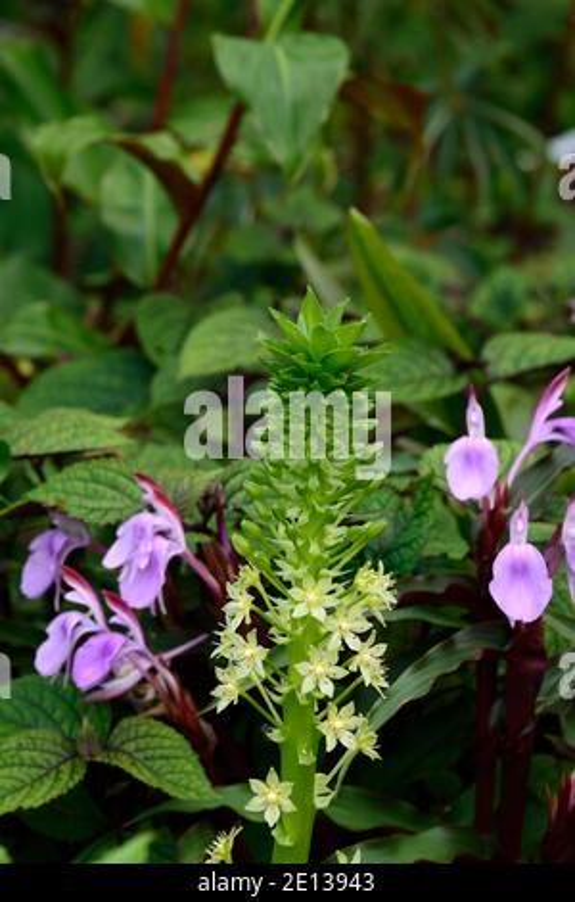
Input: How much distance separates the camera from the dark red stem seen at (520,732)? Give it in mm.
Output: 1198
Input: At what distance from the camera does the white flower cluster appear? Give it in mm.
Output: 1083
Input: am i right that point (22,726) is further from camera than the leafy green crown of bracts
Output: Yes
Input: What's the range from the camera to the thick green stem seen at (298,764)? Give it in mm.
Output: 1111
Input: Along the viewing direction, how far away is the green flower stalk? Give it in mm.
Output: 1079
